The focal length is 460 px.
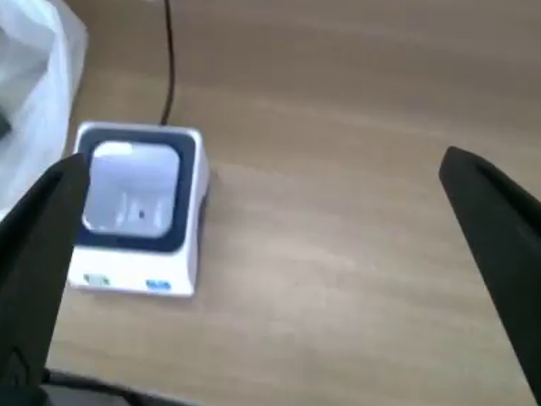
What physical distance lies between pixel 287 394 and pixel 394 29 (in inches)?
15.41

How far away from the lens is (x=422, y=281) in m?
0.384

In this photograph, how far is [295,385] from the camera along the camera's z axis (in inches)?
13.30

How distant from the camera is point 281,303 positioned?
1.184ft

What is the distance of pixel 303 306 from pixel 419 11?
1.201 ft

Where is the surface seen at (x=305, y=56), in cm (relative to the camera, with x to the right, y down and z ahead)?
(3.6, -15.5, 47.5)

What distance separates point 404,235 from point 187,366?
0.685 feet

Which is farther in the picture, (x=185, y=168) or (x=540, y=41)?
(x=540, y=41)

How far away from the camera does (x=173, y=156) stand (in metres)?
0.330

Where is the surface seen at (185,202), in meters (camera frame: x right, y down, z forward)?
(-0.061, -0.001, 0.319)

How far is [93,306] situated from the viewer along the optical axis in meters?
0.337

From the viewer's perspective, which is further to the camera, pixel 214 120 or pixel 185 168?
pixel 214 120

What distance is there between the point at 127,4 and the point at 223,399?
412 mm

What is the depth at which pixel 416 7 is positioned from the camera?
1.719 feet

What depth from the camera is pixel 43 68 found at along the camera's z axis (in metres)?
0.411

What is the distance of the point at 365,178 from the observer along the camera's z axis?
41.8 centimetres

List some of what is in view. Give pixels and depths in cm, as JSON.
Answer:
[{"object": "scanner", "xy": [135, 212], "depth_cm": 31.0}, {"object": "counter", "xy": [262, 161], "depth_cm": 41.3}]

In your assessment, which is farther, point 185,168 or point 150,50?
point 150,50
